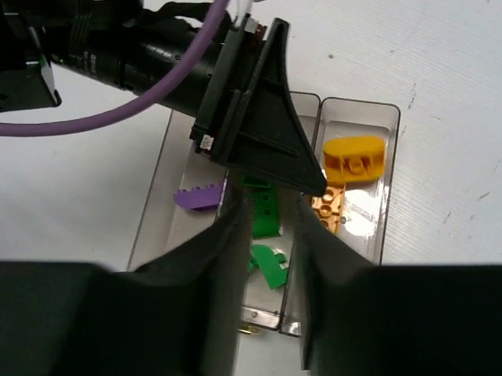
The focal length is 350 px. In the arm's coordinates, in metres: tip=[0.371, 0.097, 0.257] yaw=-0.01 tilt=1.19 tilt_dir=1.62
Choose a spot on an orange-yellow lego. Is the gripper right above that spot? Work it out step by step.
Orange-yellow lego: at (352, 158)
Going straight down, the gripper lands at: (314, 247)
Error right in the image ≈ 0.042 m
Error up in the image ≈ 0.084 m
Image right, in the arm's axes = (cos(yaw), sin(yaw)) = (cos(-0.01), sin(-0.01)) = (1.000, -0.010)
Image up, in the arm's axes = (-sin(yaw), cos(yaw)) = (0.010, 1.000)
Move = error right · image right + error up · image up = 0.042 · (1.000, -0.010) + 0.084 · (0.010, 1.000) = (0.043, 0.084) m
New position = tip + move = (0.371, 0.097) + (0.043, 0.084) = (0.414, 0.181) m
Distance to move = √(0.043² + 0.084²) = 0.094 m
Lined up (within 0.02 m)? 0.094 ≥ 0.02, so no
